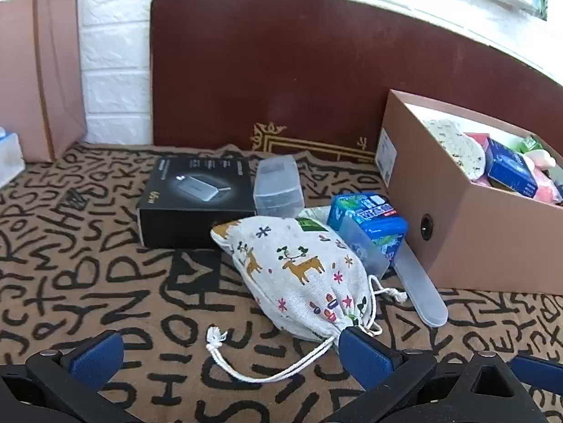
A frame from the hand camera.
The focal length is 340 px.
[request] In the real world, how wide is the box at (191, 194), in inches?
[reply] Something like 3.9 in.
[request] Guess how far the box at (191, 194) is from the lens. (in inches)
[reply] The box at (191, 194) sits about 11.7 in away.
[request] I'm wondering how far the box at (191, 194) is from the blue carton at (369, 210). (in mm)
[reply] Around 157 mm.
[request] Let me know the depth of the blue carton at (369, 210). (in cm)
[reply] The depth is 27.9 cm.
